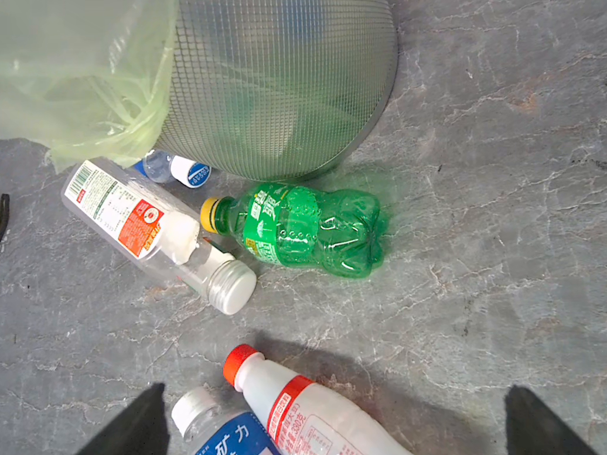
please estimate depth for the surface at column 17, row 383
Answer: 50.4 cm.
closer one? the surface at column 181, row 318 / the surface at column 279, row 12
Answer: The surface at column 279, row 12.
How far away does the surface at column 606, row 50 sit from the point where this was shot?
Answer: 25.7 cm.
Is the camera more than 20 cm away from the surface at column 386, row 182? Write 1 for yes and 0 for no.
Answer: 1
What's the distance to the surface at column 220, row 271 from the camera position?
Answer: 34.2 cm.
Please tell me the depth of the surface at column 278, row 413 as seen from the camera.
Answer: 28.9 cm.
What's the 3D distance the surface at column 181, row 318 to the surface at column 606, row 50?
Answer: 41.5 cm.
